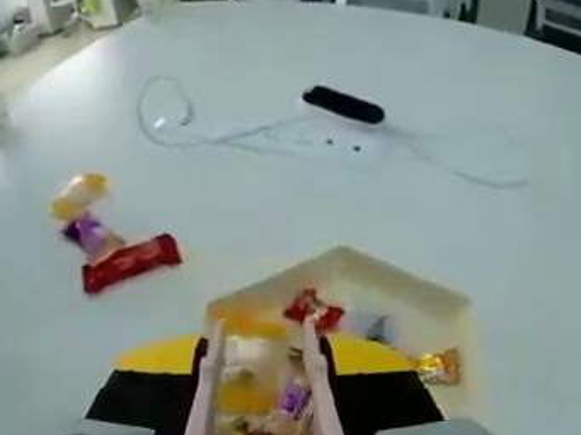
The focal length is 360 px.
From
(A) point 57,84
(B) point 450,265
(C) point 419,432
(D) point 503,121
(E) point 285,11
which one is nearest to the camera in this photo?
(C) point 419,432

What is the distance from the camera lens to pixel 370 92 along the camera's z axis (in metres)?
0.544

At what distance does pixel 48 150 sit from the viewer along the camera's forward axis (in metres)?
0.484

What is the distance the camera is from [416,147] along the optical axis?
1.454 feet

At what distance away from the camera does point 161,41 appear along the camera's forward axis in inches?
30.70

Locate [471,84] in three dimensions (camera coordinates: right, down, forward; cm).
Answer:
(33.0, -22.7, 56.3)

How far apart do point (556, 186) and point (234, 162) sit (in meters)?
0.422

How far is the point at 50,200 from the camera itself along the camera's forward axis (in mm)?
404

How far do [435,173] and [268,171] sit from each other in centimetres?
20.1

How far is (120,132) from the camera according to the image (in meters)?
0.502

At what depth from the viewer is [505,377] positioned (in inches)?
9.14

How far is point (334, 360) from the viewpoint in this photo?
3.86 inches

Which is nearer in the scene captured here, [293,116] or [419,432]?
[419,432]

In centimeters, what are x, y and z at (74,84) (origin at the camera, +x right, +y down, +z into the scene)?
(-47.4, -28.1, 65.3)

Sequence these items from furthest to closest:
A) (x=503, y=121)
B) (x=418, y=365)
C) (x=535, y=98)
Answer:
(x=535, y=98) → (x=503, y=121) → (x=418, y=365)

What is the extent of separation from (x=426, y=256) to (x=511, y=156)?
0.226 meters

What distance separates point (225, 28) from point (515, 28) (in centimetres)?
133.1

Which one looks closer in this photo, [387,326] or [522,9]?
[387,326]

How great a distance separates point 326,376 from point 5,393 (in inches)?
12.84

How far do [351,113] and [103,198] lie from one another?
0.344 m

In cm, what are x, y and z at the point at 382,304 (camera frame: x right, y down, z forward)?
(7.6, 7.3, 29.0)

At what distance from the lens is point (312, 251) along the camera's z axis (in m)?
0.343

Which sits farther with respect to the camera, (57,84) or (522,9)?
(522,9)
